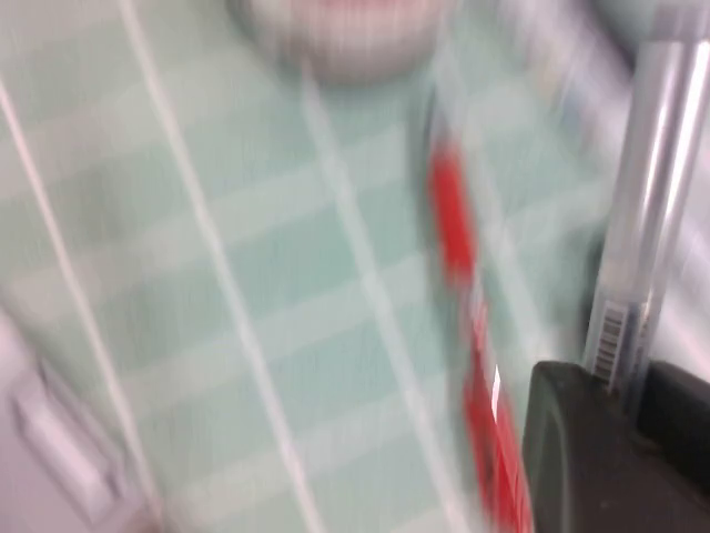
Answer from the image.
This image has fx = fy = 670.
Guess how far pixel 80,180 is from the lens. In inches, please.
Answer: About 9.4 in.
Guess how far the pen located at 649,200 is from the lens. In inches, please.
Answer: About 4.0 in.
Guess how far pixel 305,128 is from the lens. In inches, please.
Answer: About 9.6 in.
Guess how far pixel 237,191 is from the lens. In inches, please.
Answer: About 9.5 in.
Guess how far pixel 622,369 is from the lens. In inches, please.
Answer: About 4.4 in.
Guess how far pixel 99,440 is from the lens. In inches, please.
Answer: About 9.2 in.
